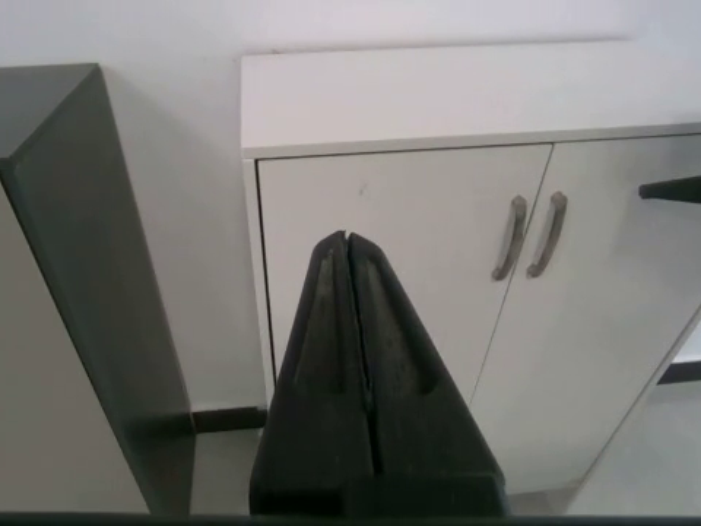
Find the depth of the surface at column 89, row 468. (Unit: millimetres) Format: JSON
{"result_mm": 499}
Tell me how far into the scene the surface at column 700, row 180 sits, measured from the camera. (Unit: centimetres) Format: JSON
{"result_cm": 34.0}
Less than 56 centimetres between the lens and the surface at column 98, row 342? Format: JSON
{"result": true}
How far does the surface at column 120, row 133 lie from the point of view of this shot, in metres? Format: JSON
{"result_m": 0.526}
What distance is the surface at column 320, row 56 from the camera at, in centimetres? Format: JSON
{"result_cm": 50.8}
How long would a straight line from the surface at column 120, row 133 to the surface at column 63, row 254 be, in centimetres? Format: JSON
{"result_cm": 22.0}
